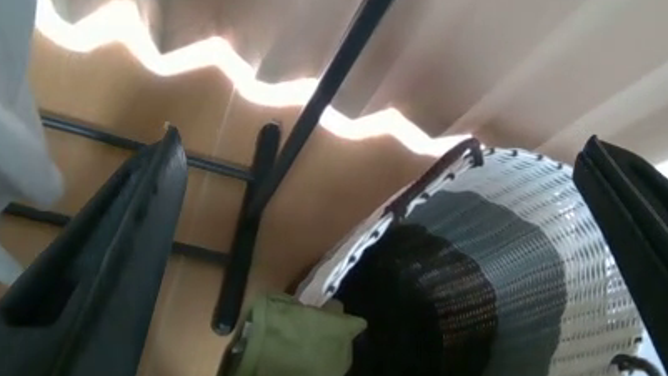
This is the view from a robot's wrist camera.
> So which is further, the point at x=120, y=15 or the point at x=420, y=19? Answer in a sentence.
Between the point at x=120, y=15 and the point at x=420, y=19, the one lying at greater depth is the point at x=120, y=15.
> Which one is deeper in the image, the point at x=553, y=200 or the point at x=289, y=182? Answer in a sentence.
Of the point at x=289, y=182 and the point at x=553, y=200, the one sitting further away is the point at x=289, y=182.
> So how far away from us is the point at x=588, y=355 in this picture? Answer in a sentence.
The camera is separated from the point at x=588, y=355 by 0.680 meters.
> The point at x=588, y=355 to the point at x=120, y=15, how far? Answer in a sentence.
A straight line from the point at x=588, y=355 to the point at x=120, y=15 would be 0.933 meters long.
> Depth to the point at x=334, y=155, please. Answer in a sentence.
The range from the camera to the point at x=334, y=155 is 1.054 meters.
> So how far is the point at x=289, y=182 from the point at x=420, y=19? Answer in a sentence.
Measured in 3D, the distance from the point at x=289, y=182 to the point at x=420, y=19 is 0.381 meters.
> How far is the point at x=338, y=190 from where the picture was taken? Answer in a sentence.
Measured from the camera, the point at x=338, y=190 is 1.042 meters away.
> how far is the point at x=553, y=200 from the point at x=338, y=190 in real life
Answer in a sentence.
The point at x=553, y=200 lies at a distance from the point at x=338, y=190 of about 0.417 meters.
